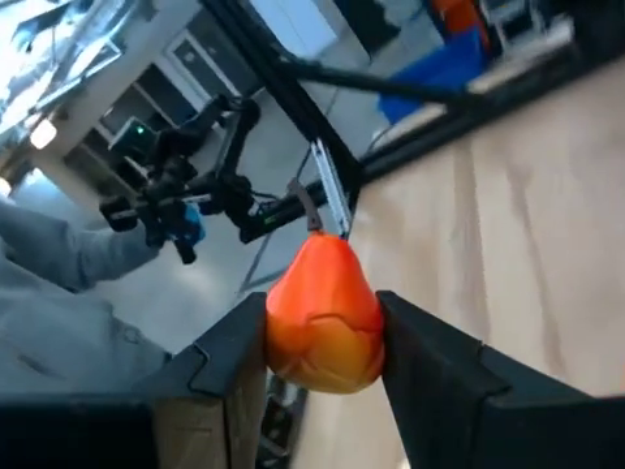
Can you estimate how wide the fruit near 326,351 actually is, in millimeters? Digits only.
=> 25
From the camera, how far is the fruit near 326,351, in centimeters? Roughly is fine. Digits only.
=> 9
